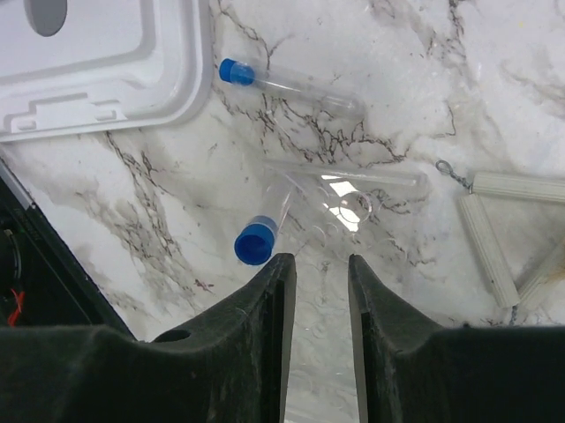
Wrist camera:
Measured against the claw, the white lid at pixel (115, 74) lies left.
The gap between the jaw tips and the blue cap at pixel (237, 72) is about 12.3 centimeters.
